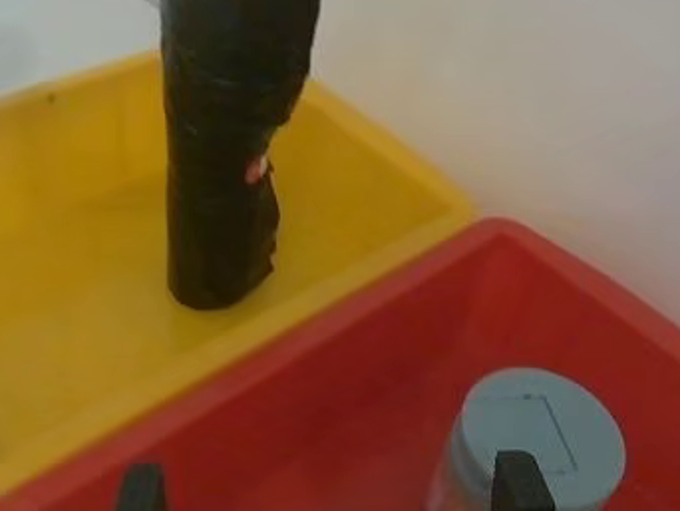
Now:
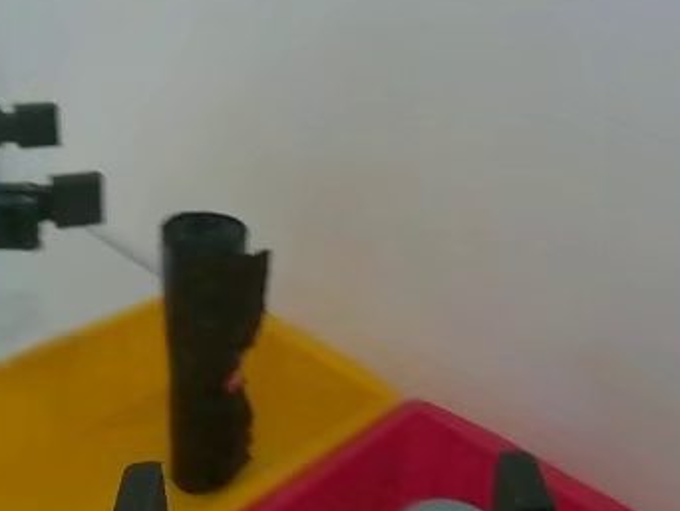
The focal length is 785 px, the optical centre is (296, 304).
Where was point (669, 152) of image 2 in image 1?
out of view
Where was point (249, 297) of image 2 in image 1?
[286, 46]
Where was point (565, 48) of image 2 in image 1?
out of view
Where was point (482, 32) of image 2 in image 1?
out of view
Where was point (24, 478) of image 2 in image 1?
out of view
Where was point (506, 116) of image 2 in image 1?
out of view
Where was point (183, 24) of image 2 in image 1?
out of view
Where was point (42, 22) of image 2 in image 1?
out of view
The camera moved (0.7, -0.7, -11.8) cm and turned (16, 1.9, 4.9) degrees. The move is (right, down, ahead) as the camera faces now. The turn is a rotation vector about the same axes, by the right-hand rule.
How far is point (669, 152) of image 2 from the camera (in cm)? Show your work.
Same point in image 1: out of view, so can't triangulate
Estimated depth: about 34.5 cm
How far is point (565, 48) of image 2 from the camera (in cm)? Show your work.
Same point in image 1: out of view, so can't triangulate
Estimated depth: about 36.3 cm
